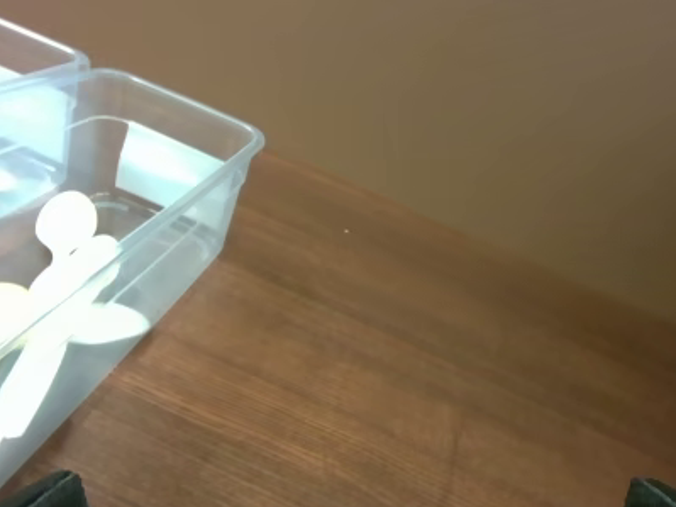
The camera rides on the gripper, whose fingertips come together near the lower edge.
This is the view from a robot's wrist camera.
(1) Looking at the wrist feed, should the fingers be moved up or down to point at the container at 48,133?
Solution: up
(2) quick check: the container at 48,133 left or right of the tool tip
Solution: left
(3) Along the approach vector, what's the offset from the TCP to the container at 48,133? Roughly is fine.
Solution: 31 cm
